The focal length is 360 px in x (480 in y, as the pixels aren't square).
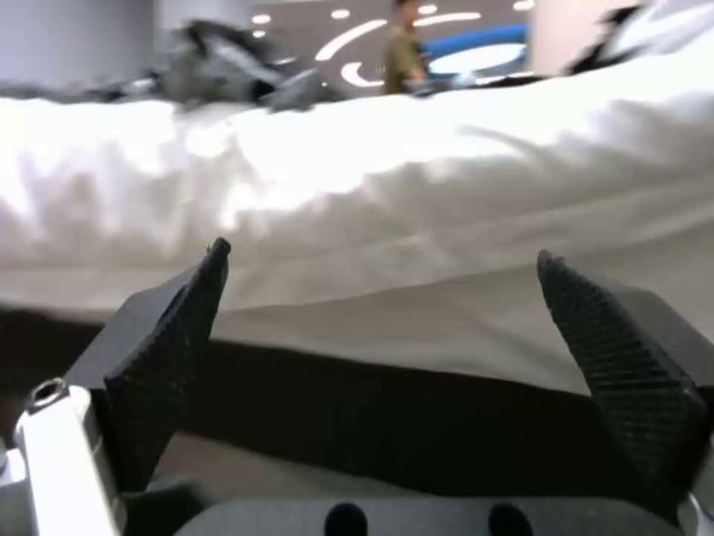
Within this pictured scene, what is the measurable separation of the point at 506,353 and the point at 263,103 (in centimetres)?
37.4

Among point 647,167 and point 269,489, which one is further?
point 269,489

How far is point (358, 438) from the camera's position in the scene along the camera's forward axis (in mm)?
469

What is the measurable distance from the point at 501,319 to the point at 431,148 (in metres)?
0.15

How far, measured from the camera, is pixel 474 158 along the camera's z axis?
344mm

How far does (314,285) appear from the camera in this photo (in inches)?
15.37

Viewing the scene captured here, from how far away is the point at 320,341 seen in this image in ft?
1.40

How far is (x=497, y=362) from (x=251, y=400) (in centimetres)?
31.9

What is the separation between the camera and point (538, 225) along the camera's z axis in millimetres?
341

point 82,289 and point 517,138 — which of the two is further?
point 82,289

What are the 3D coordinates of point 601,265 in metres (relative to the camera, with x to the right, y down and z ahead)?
(0.235, -0.002, 0.346)

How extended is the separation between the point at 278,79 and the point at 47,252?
342mm

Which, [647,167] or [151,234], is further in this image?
[151,234]

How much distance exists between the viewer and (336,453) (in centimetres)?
48.2

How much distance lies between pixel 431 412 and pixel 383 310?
4.98 inches

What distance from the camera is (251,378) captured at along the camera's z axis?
0.48 metres

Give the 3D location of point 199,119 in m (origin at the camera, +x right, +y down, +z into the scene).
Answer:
(-0.193, -0.137, 0.441)

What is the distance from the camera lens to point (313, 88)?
481 millimetres

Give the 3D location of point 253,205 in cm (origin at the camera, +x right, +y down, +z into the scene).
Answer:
(-11.4, -5.2, 39.8)

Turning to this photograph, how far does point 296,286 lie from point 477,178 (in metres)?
0.20

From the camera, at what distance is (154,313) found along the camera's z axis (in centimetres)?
8.7
